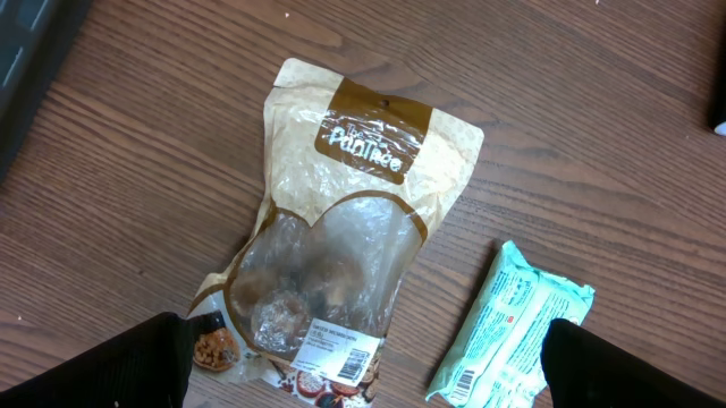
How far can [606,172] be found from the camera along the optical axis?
28.7 centimetres

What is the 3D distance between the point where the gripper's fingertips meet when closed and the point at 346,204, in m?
0.158

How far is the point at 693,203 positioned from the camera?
29.2 centimetres

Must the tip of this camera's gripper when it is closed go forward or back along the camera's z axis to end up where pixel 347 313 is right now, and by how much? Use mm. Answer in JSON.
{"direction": "forward", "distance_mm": 144}

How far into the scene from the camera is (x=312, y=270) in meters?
0.237

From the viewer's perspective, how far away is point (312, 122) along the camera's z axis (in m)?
0.245

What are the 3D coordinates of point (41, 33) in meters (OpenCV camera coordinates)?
(-0.208, -0.110, 0.235)

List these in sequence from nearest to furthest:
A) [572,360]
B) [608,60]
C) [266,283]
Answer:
[572,360], [266,283], [608,60]

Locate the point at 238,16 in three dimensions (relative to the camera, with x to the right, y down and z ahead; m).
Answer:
(-0.091, -0.137, 0.266)

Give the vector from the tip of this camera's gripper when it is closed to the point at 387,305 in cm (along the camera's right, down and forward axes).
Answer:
(1.7, 3.5, 15.6)

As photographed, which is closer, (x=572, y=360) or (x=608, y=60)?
(x=572, y=360)

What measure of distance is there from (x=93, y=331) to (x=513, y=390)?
0.994 feet

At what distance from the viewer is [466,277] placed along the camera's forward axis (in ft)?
0.918

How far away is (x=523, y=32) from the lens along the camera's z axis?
28.1 centimetres

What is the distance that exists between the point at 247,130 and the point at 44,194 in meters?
0.149

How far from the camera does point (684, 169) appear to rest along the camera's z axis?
0.291 meters

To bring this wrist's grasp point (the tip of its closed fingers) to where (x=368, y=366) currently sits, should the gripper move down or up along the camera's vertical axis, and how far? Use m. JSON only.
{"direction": "down", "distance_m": 0.075}

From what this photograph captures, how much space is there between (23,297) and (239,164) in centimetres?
17.7

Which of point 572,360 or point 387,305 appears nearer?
point 572,360

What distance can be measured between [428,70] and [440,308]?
0.180 metres

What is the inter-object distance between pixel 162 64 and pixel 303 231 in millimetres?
161

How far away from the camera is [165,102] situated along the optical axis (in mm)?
263

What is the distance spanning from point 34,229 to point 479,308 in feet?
1.043

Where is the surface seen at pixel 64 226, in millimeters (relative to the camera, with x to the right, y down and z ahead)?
(-213, 15, 258)

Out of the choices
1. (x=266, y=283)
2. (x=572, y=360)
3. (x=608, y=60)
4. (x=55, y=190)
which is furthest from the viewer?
(x=608, y=60)

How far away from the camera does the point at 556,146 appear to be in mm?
284

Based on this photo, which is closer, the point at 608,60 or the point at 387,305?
the point at 387,305
